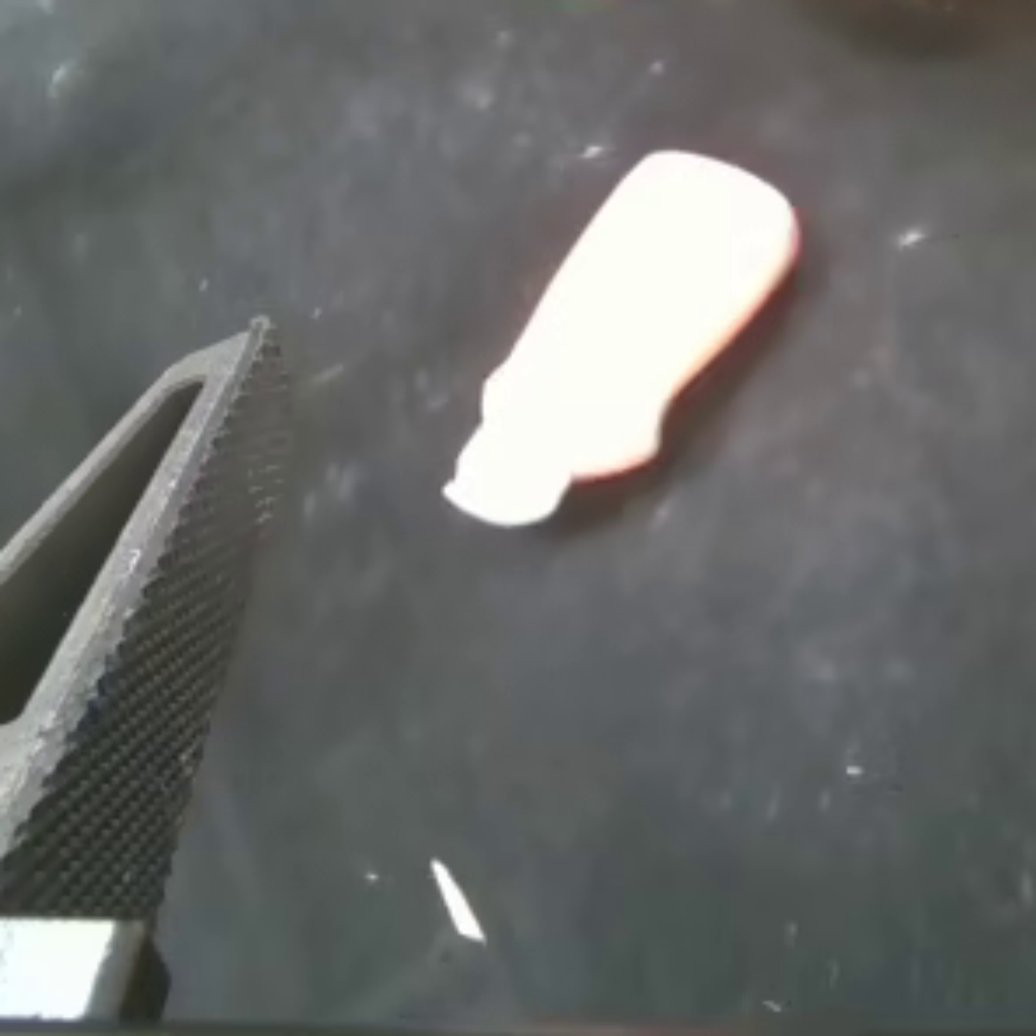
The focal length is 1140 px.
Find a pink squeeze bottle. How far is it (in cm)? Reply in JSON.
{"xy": [687, 243], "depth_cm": 31.6}
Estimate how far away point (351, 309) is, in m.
0.382
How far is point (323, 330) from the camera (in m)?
0.382
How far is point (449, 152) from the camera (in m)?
0.405
